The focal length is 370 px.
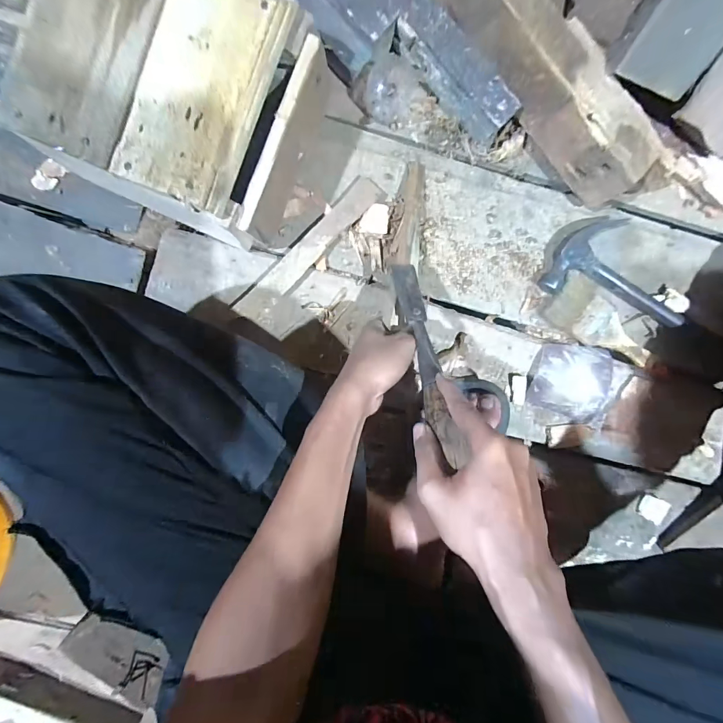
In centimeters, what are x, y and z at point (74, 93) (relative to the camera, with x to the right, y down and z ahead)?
(-26.1, -24.3, 33.7)

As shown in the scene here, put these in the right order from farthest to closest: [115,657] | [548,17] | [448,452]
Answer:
[115,657] > [548,17] > [448,452]

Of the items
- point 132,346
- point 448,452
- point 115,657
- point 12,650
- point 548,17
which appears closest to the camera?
point 132,346

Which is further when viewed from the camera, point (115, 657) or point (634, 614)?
point (115, 657)

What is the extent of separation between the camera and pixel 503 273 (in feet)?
1.645

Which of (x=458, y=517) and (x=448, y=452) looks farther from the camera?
(x=448, y=452)

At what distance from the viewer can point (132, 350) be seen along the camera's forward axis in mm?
275

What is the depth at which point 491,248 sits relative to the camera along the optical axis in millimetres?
497

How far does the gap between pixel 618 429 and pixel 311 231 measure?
0.496 metres

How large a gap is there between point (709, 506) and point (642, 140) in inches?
19.46

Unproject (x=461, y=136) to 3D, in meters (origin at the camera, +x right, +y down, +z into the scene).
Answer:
(0.129, -0.290, 0.478)

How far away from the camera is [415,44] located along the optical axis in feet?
1.383

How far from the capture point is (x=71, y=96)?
0.337 meters

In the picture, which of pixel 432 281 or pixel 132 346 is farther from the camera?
pixel 432 281

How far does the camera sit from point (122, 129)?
341 mm

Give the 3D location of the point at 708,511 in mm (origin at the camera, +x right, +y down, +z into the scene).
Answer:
(485, 210, 518)

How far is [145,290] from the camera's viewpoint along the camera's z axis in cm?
46.8

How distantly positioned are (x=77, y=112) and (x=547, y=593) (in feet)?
1.828

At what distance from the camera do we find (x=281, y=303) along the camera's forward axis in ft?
1.565

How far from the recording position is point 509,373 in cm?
50.8

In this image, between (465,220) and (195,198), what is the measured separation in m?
0.330

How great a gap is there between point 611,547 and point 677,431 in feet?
0.634

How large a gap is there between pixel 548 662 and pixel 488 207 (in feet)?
1.561
